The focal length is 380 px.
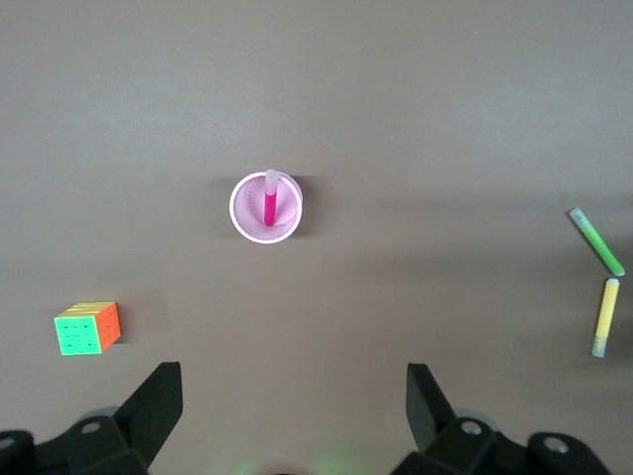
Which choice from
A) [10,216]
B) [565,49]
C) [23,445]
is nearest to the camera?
[23,445]

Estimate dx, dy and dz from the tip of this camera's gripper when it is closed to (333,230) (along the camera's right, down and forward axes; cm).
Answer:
(3.2, -8.0, 41.9)

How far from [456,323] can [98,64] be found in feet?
2.155

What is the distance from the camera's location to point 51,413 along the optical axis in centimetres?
65.4

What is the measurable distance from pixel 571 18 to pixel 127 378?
33.93 inches

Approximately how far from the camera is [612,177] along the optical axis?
56.6cm

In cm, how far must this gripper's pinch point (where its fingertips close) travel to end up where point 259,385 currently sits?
51.8

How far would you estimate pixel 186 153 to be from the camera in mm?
558

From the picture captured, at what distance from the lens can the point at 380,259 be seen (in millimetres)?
593

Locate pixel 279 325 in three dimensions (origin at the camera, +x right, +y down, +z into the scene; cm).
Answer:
(-6.4, 13.4, 61.8)

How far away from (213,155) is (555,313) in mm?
590

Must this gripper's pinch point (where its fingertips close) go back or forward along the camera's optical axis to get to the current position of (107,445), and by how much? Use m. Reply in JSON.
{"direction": "back", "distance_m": 0.068}

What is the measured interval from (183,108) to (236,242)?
0.208 m

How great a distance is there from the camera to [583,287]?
1.985ft

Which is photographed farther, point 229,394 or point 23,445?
point 229,394

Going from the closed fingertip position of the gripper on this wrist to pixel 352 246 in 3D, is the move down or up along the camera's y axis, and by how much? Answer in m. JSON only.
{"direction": "up", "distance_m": 0.054}

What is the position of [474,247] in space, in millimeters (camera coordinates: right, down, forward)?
(239, 10, 590)

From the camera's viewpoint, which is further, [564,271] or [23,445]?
[564,271]

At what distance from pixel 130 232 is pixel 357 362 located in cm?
41.6

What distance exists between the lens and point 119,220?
0.580 meters

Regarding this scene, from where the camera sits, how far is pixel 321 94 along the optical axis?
1.770ft

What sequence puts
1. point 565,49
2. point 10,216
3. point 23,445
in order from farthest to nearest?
point 10,216 → point 565,49 → point 23,445

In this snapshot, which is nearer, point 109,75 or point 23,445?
point 23,445

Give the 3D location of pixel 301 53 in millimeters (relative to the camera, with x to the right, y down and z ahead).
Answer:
(-25, -260, 527)

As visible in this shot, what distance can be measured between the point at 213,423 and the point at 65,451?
2.063 ft

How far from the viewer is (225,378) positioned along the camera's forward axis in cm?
63.9

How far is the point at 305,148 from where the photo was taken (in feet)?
1.826
